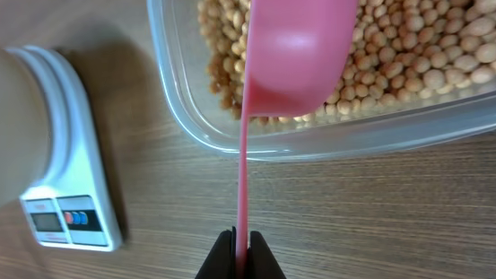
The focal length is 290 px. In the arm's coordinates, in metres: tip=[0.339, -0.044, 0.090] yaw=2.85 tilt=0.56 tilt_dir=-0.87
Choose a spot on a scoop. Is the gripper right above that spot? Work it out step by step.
Scoop: at (303, 8)
Where the gripper would land: (318, 175)
Offset right in the picture: about 0.012 m, after correcting for the viewing angle (in raw pixels, the point is left of the landing spot)
Offset up in the picture: about 0.078 m
Picture right, in the arm's axes = (cos(yaw), sin(yaw)) = (cos(2.85), sin(2.85)) = (-0.958, 0.287)
Picture up, in the arm's axes = (-sin(yaw), cos(yaw)) = (-0.287, -0.958)
Move = offset right * picture right + offset up * picture up = 0.012 * (-0.958, 0.287) + 0.078 * (-0.287, -0.958) = (-0.034, -0.071) m
Goal = tip + move = (0.339, -0.044) + (-0.034, -0.071) = (0.305, -0.115) m
Distance to move = sqrt((-0.034)^2 + (-0.071)^2) = 0.079 m
Lined up (within 0.02 m)? 0.079 >= 0.02, so no
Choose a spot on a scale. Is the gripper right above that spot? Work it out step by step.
Scale: at (66, 202)
Where the gripper would land: (318, 175)
Offset right in the picture: about -0.255 m
Offset up in the picture: about -0.058 m
Picture right, in the arm's axes = (cos(yaw), sin(yaw)) = (cos(2.85), sin(2.85)) = (-0.958, 0.287)
Picture up, in the arm's axes = (-sin(yaw), cos(yaw)) = (-0.287, -0.958)
Move = offset right * picture right + offset up * picture up = -0.255 * (-0.958, 0.287) + (-0.058) * (-0.287, -0.958) = (0.261, -0.018) m
Goal = tip + move = (0.339, -0.044) + (0.261, -0.018) = (0.600, -0.062) m
Distance to move = sqrt(0.261^2 + (-0.018)^2) = 0.262 m
Lined up (within 0.02 m)? 0.262 >= 0.02, so no
